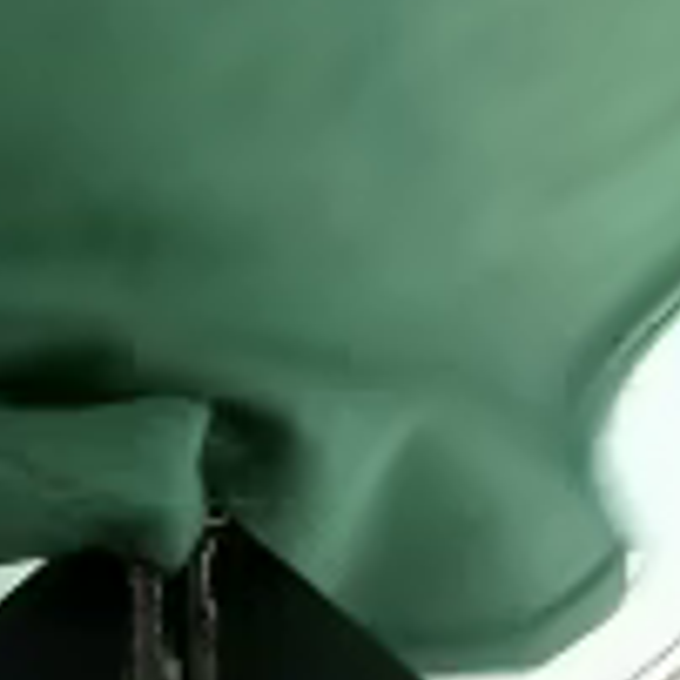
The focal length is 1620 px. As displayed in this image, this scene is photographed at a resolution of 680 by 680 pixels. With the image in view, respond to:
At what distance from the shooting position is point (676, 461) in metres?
0.40

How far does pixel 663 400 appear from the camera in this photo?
0.37 m

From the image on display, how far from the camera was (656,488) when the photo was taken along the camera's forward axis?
0.39 meters

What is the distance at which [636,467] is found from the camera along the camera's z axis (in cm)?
37.7

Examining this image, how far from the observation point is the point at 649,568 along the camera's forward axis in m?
0.42

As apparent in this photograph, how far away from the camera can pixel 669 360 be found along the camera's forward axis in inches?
14.14
